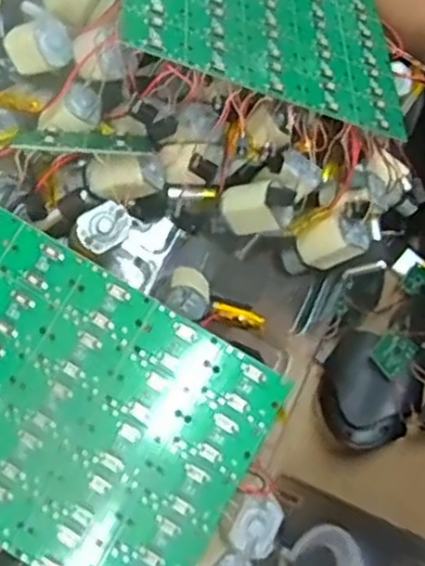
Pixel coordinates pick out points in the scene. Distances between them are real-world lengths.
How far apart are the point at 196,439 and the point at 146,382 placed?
0.02m

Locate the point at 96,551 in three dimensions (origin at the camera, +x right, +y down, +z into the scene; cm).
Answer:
(-3.6, 8.3, 24.9)

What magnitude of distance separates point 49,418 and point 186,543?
59 mm

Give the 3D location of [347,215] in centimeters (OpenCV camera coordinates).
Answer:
(5.6, -2.8, 29.9)

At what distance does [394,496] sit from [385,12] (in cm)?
25.4

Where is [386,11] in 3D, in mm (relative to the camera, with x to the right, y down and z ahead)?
(89, -138, 347)

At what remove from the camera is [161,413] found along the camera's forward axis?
0.25 meters

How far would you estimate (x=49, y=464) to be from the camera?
0.25 m

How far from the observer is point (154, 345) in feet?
0.81

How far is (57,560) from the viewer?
0.815 feet

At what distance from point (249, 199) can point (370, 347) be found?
152mm

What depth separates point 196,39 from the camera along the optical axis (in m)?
0.26

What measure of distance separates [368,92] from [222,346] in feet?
0.42

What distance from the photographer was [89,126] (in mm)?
274

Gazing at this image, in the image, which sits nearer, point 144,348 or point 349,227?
point 144,348

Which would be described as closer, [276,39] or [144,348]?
[144,348]

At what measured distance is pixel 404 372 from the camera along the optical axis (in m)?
0.40

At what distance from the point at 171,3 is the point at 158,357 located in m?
0.13

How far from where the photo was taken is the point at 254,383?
0.804ft

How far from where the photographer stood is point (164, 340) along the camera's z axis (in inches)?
9.65
